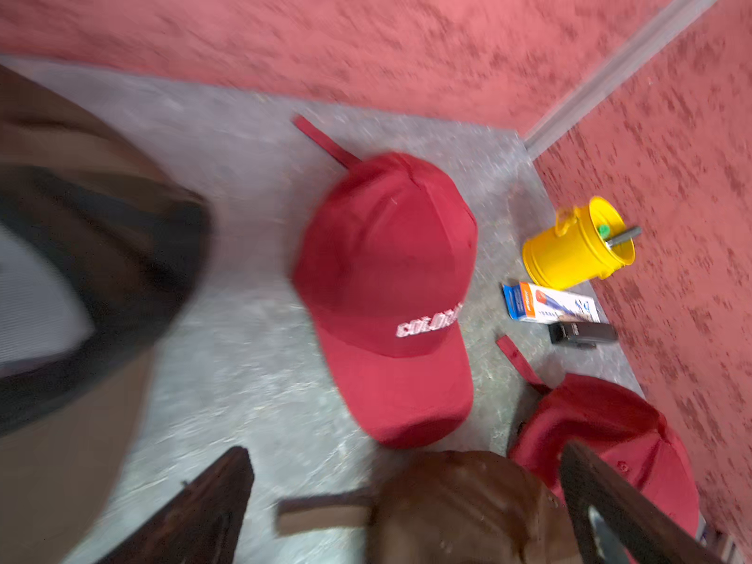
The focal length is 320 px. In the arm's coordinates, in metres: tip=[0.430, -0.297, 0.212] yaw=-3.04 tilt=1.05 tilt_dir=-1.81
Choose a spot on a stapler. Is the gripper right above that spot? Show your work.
Stapler: at (584, 334)
Spot straight below the gripper: (280, 459)
Gap right in the picture ≈ 0.382 m
Gap up in the picture ≈ 0.145 m
Picture right, in the arm's axes = (cos(yaw), sin(yaw)) = (cos(-3.04), sin(-3.04)) = (-0.995, -0.101)
Picture up, in the arm's axes = (-sin(yaw), cos(yaw)) = (0.101, -0.995)
Move = gap right · picture right + gap up · picture up = 0.382 · (-0.995, -0.101) + 0.145 · (0.101, -0.995) = (-0.365, -0.183) m
New position = tip + move = (0.430, -0.297) + (-0.365, -0.183) = (0.065, -0.480) m
Length of the move = √((-0.365)² + (-0.183)²) = 0.408 m
Lined up (within 0.02 m)? 0.408 ≥ 0.02, so no
